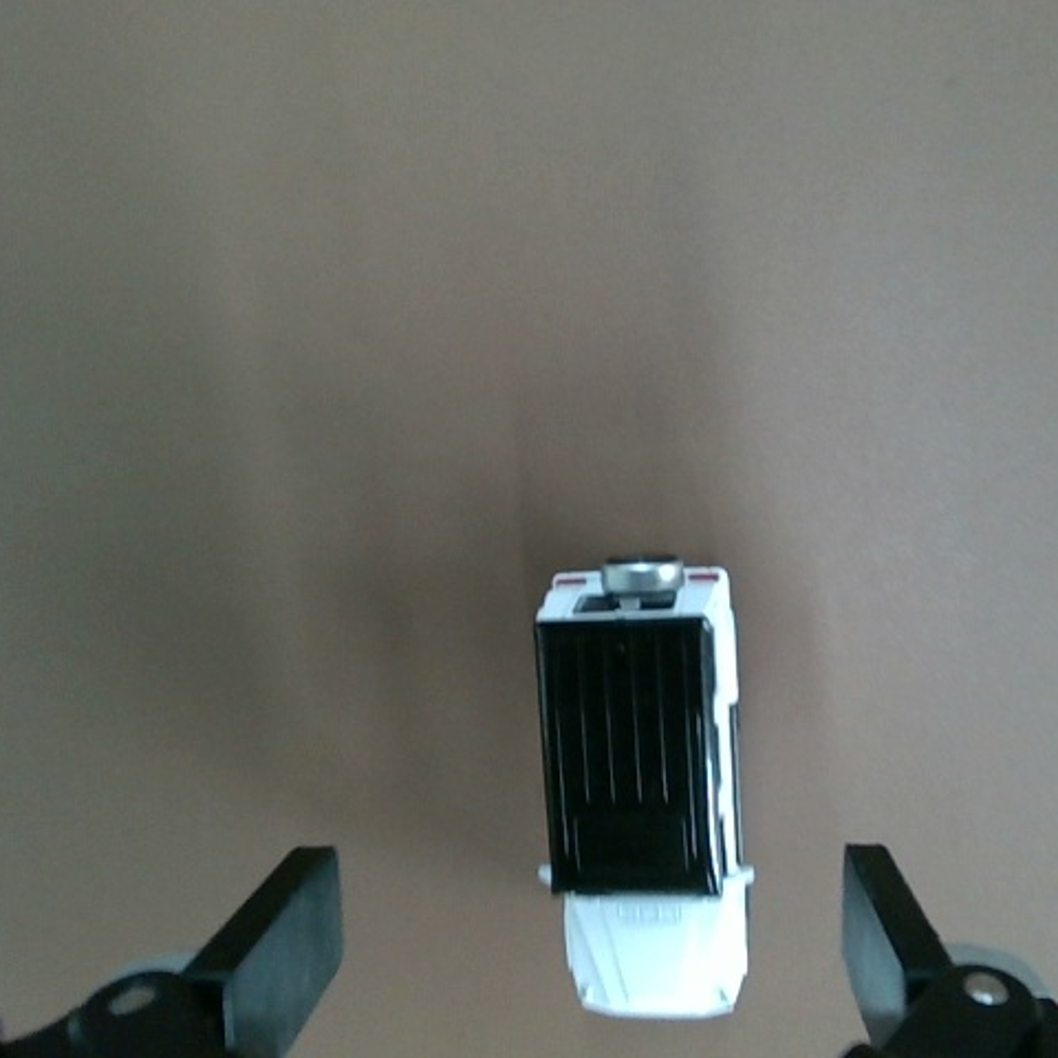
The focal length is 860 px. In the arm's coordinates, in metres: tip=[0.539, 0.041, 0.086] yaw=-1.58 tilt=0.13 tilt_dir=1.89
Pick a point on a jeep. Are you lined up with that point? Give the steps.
Jeep: at (635, 748)
Going straight down, the gripper lands at: (623, 777)
Gap right in the picture ≈ 0.004 m
Gap up in the picture ≈ 0.008 m
Picture right, in the arm's axes = (cos(yaw), sin(yaw)) = (cos(-1.58), sin(-1.58)) = (-0.009, -1.000)
Picture up, in the arm's axes = (-sin(yaw), cos(yaw)) = (1.000, -0.009)
Move = gap right × picture right + gap up × picture up = 0.004 × (-0.009, -1.000) + 0.008 × (1.000, -0.009) = (0.008, -0.004) m
New position = tip + move = (0.539, 0.041) + (0.008, -0.004) = (0.547, 0.037) m
Distance to move = √(0.008² + (-0.004)²) = 0.009 m
Lined up (within 0.02 m)? 0.009 < 0.02, so yes
